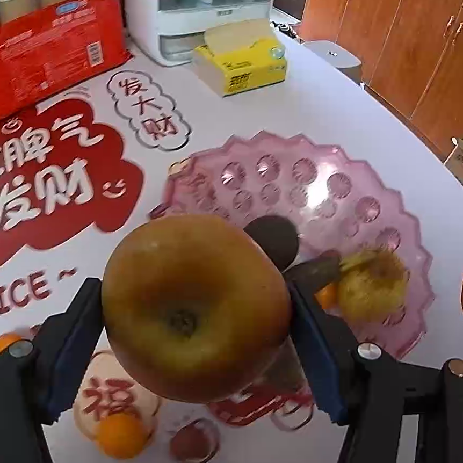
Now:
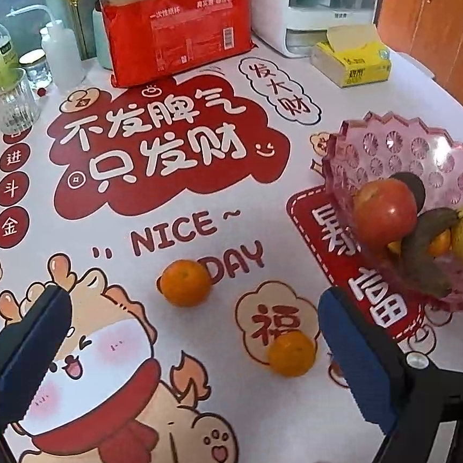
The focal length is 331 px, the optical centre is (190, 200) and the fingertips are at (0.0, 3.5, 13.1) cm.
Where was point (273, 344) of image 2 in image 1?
[105, 421]
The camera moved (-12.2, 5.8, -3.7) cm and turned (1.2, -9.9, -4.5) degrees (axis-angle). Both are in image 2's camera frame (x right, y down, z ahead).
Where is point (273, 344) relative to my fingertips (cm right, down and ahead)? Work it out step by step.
In image 1: (105, 421)
Lens distortion: too large to triangulate
Depth ≈ 25.6 cm
Right of the camera ≈ 7.0 cm
Down from the camera ≈ 12.2 cm
From the fingertips = (right, down, depth) − fingertips = (7.0, 12.2, 25.6) − (0.0, 3.5, 13.1) = (7.0, 8.7, 12.5) cm
If I closed now, would that point be between the fingertips? no
